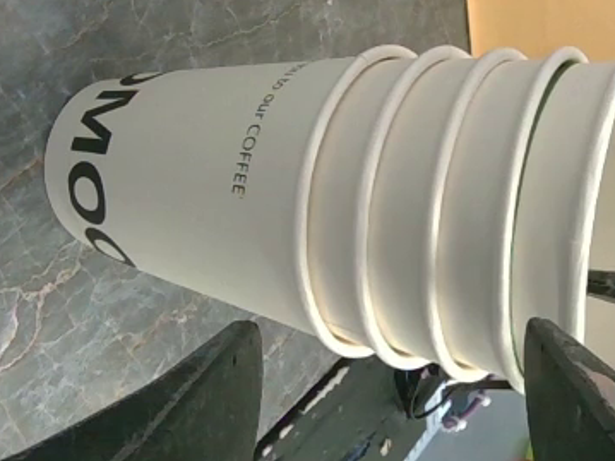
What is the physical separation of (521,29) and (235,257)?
358mm

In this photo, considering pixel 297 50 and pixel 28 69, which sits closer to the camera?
pixel 28 69

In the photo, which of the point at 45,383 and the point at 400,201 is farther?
the point at 45,383

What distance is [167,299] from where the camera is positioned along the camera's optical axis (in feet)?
1.000

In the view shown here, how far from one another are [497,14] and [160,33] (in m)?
0.285

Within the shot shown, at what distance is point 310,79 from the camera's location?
0.195 m

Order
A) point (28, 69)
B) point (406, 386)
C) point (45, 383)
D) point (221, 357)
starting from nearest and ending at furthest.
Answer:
point (221, 357)
point (28, 69)
point (45, 383)
point (406, 386)

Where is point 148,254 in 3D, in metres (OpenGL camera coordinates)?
(-0.046, -0.007, -0.227)

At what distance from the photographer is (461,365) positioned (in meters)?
0.177

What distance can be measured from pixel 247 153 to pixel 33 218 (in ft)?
0.309

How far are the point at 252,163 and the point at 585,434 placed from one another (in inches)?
4.58

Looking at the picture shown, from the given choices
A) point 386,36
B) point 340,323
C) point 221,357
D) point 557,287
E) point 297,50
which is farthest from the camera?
point 386,36

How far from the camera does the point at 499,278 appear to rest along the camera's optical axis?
152 millimetres

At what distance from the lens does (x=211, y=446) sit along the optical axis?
0.110 metres

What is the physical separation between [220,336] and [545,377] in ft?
0.184

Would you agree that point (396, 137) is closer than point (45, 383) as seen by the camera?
Yes

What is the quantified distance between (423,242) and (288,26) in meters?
0.208

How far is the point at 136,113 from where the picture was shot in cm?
22.6

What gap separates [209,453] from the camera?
10.9 centimetres

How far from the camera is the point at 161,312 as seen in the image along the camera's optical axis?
303 mm

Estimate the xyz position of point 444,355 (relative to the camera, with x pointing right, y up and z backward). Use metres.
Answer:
(0.033, -0.030, -0.173)

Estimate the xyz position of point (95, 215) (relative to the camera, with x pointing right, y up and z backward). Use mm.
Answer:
(-64, 5, -235)

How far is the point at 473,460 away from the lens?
65.0 cm
